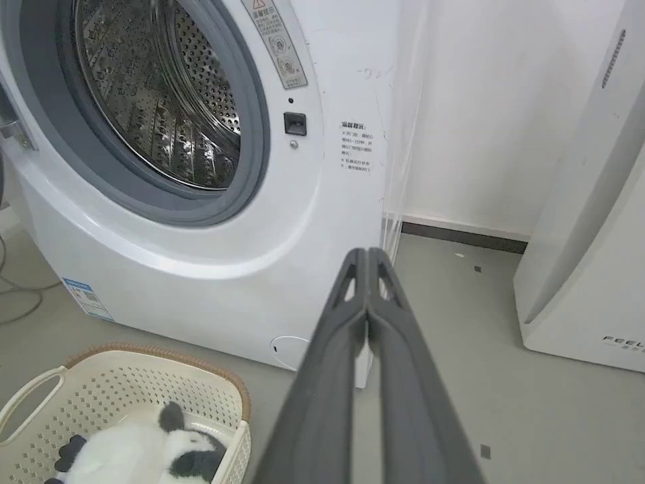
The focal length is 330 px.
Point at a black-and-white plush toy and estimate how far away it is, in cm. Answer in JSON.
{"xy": [160, 452], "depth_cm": 42.9}
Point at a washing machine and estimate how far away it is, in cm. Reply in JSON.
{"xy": [181, 142], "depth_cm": 68.1}
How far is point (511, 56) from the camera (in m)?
0.679
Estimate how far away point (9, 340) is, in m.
0.661
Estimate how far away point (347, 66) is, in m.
0.275
